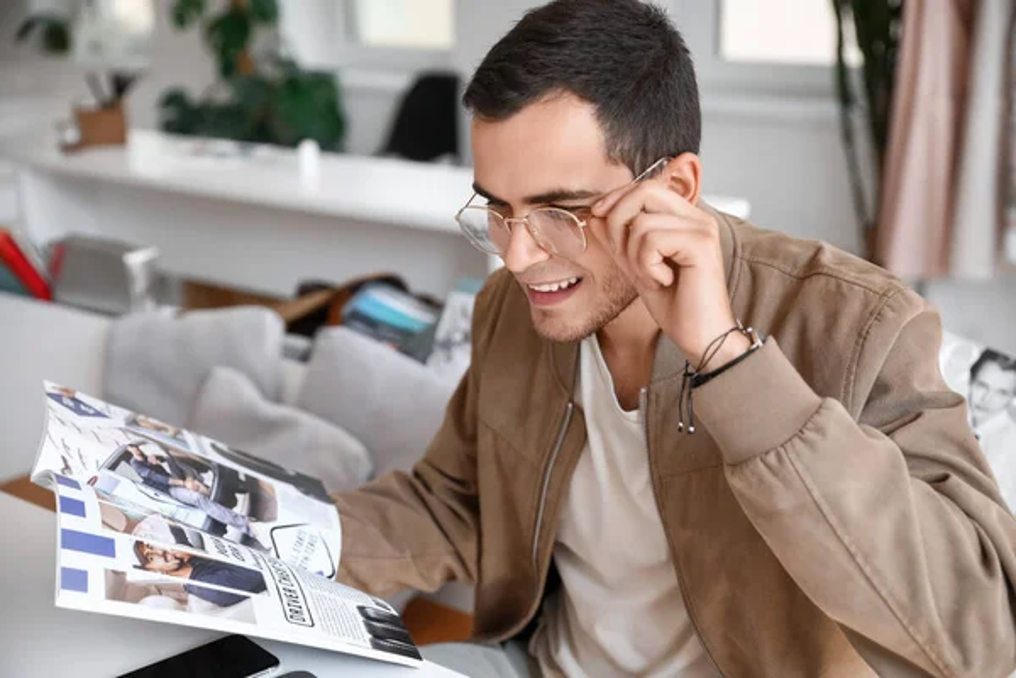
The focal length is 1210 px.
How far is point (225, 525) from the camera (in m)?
1.065
